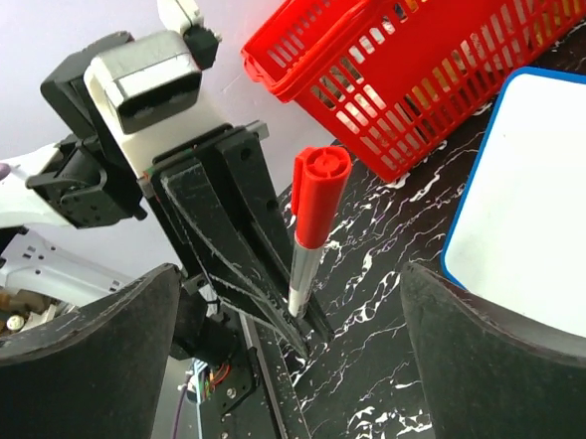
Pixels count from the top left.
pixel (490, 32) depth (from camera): 0.480 m
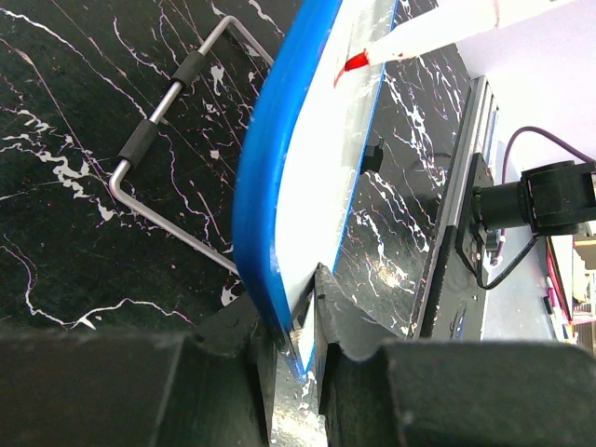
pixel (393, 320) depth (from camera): 0.347 m
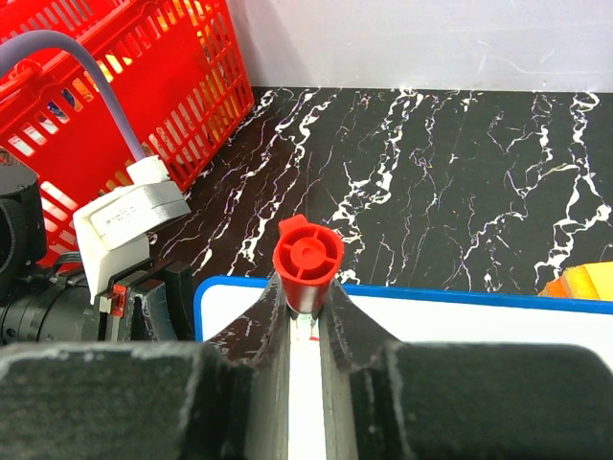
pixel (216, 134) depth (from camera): 0.564 m
